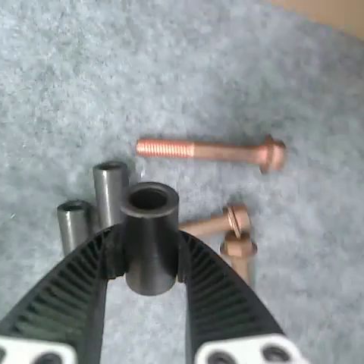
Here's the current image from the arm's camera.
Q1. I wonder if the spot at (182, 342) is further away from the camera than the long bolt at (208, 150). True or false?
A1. True.

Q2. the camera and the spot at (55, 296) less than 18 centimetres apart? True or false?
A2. True.

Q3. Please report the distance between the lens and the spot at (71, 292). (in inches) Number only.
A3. 3.6

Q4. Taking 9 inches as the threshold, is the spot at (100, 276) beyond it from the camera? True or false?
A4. False.

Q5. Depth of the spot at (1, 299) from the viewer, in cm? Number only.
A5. 21.3

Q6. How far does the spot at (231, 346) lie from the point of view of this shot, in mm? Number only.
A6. 77

